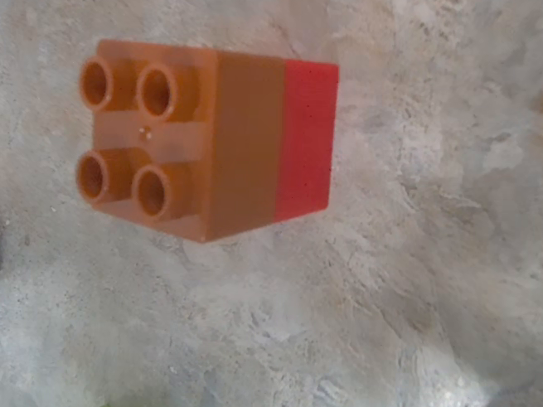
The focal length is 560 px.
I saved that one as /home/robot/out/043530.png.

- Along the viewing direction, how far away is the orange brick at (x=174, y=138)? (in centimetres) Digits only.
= 10.5
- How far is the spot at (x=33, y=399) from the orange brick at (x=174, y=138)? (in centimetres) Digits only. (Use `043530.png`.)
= 15.4
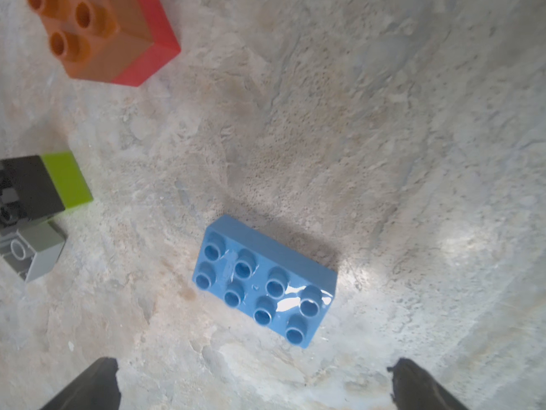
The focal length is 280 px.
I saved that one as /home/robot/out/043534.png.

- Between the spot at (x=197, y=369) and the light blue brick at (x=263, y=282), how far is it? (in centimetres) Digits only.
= 10.2
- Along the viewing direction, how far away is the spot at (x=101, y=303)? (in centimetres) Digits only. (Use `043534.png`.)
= 20.2
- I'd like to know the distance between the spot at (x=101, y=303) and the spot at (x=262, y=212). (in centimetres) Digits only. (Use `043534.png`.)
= 15.0
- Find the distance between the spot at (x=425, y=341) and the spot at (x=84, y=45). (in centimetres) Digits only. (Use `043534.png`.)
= 18.7
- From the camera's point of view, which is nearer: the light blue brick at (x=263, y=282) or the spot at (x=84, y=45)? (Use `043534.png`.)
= spot at (x=84, y=45)
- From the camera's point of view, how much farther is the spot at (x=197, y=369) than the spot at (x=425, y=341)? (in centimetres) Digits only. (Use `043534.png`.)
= 5.2
